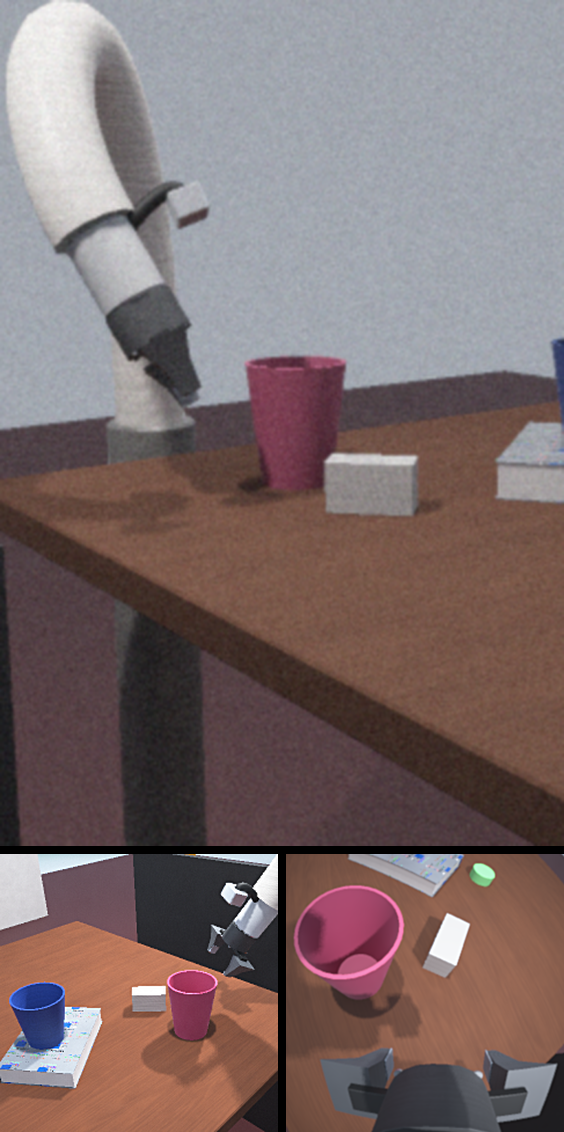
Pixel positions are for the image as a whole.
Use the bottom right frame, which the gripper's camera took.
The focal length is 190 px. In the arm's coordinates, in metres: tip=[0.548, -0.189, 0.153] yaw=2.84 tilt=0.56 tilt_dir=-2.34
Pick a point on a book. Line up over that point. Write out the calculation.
Book: pixel (405, 863)
Spot straight below the gripper: (417, 1055)
Error right in the image ~ -0.046 m
Error up in the image ~ 0.279 m
Image right, in the arm's axes = (cos(yaw), sin(yaw)) = (cos(2.84), sin(2.84)) = (-0.955, 0.297)
Image up, in the arm's axes = (-sin(yaw), cos(yaw)) = (-0.297, -0.955)
Move = error right * image right + error up * image up = -0.046 * (-0.955, 0.297) + 0.279 * (-0.297, -0.955) = (-0.039, -0.280) m
Goal = tip + move = (0.548, -0.189) + (-0.039, -0.280) = (0.509, -0.469) m
Distance to move = sqrt((-0.039)**2 + (-0.280)**2) = 0.283 m
Lined up before the move (within 0.02 m)? 0.283 >= 0.02, so no
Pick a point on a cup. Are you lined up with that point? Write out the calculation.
Cup: pixel (350, 939)
Spot straight below the gripper: (417, 1055)
Error right in the image ~ -0.091 m
Error up in the image ~ 0.117 m
Image right, in the arm's axes = (cos(yaw), sin(yaw)) = (cos(2.84), sin(2.84)) = (-0.955, 0.297)
Image up, in the arm's axes = (-sin(yaw), cos(yaw)) = (-0.297, -0.955)
Move = error right * image right + error up * image up = -0.091 * (-0.955, 0.297) + 0.117 * (-0.297, -0.955) = (0.052, -0.139) m
Goal = tip + move = (0.548, -0.189) + (0.052, -0.139) = (0.600, -0.328) m
Distance to move = sqrt(0.052**2 + (-0.139)**2) = 0.148 m
Lined up (within 0.02 m)? 0.148 >= 0.02, so no
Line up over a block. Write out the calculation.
Block: pixel (447, 947)
Spot straight below the gripper: (417, 1055)
Error right in the image ~ 0.021 m
Error up in the image ~ 0.123 m
Image right, in the arm's axes = (cos(yaw), sin(yaw)) = (cos(2.84), sin(2.84)) = (-0.955, 0.297)
Image up, in the arm's axes = (-sin(yaw), cos(yaw)) = (-0.297, -0.955)
Move = error right * image right + error up * image up = 0.021 * (-0.955, 0.297) + 0.123 * (-0.297, -0.955) = (-0.057, -0.111) m
Goal = tip + move = (0.548, -0.189) + (-0.057, -0.111) = (0.491, -0.300) m
Distance to move = sqrt((-0.057)**2 + (-0.111)**2) = 0.125 m
Lined up before the move (within 0.02 m)? 0.125 >= 0.02, so no
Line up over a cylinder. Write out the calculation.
Cylinder: pixel (482, 875)
Spot straight below the gripper: (417, 1055)
Error right in the image ~ 0.097 m
Error up in the image ~ 0.311 m
Image right, in the arm's axes = (cos(yaw), sin(yaw)) = (cos(2.84), sin(2.84)) = (-0.955, 0.297)
Image up, in the arm's axes = (-sin(yaw), cos(yaw)) = (-0.297, -0.955)
Move = error right * image right + error up * image up = 0.097 * (-0.955, 0.297) + 0.311 * (-0.297, -0.955) = (-0.185, -0.268) m
Goal = tip + move = (0.548, -0.189) + (-0.185, -0.268) = (0.363, -0.457) m
Distance to move = sqrt((-0.185)**2 + (-0.268)**2) = 0.326 m
Lined up before the move (within 0.02 m)? 0.326 >= 0.02, so no
